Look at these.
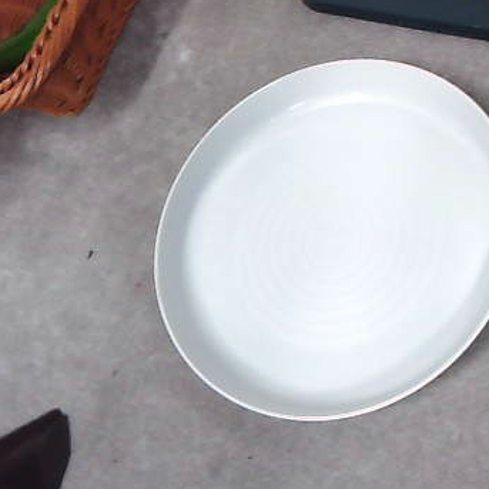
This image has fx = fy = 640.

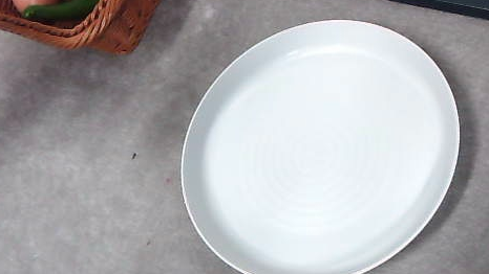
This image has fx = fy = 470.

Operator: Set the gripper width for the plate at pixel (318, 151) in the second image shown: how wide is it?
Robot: 0.186 metres.
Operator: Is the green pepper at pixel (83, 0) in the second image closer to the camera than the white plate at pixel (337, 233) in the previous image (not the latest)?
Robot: No.
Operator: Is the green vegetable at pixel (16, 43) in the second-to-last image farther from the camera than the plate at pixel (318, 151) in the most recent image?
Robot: Yes.
